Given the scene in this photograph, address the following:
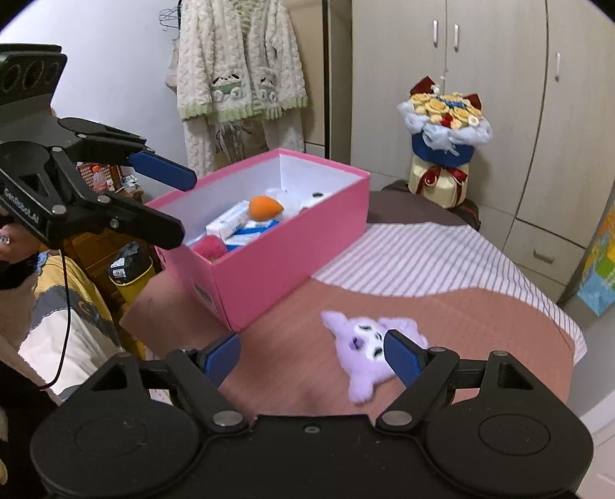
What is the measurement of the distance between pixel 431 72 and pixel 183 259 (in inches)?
38.53

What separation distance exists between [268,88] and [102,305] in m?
1.15

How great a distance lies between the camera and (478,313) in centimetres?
34.8

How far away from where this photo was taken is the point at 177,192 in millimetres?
396

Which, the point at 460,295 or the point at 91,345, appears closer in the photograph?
the point at 460,295

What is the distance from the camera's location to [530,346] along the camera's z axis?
0.30 meters

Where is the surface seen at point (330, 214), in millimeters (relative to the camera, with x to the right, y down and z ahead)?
(26, -76, 379)

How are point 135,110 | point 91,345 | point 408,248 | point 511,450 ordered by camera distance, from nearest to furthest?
point 511,450, point 408,248, point 91,345, point 135,110

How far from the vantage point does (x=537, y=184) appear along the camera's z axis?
74.3 centimetres

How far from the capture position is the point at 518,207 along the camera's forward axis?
83.5 centimetres

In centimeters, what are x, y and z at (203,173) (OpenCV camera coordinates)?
(-45.1, -40.9, 109.0)

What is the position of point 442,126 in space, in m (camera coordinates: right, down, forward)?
(0.349, -0.386, 0.632)

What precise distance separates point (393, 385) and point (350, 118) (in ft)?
4.01

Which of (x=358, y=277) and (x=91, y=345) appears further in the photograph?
(x=91, y=345)

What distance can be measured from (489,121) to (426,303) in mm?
801

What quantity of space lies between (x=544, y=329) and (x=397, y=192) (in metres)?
0.44

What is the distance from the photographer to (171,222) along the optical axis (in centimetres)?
13.8

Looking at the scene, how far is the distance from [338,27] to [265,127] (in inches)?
24.10

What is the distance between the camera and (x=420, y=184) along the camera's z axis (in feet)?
2.67

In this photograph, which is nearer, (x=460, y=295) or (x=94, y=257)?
(x=460, y=295)

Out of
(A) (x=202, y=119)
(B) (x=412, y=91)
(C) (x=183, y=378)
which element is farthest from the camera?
(A) (x=202, y=119)

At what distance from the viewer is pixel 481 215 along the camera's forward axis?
0.95 meters

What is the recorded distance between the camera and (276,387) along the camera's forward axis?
282 millimetres
